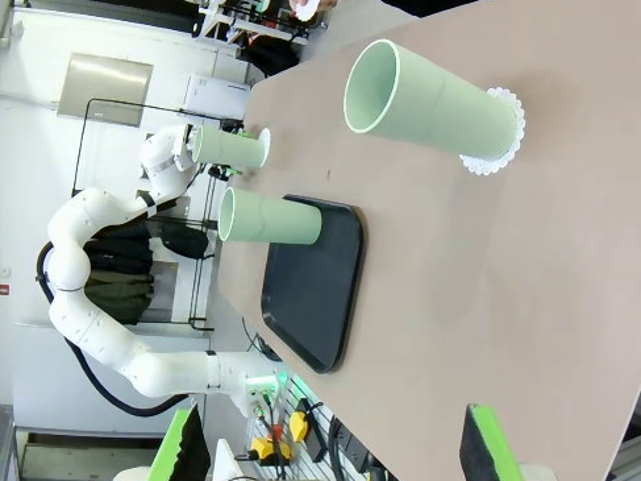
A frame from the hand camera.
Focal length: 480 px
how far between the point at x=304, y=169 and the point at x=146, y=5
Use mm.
Around 4143 mm
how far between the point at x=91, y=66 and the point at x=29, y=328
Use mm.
Around 2473 mm
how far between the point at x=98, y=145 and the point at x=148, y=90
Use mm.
Around 695 mm
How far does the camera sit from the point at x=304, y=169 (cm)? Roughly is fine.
Around 90 cm
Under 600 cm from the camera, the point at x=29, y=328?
Yes
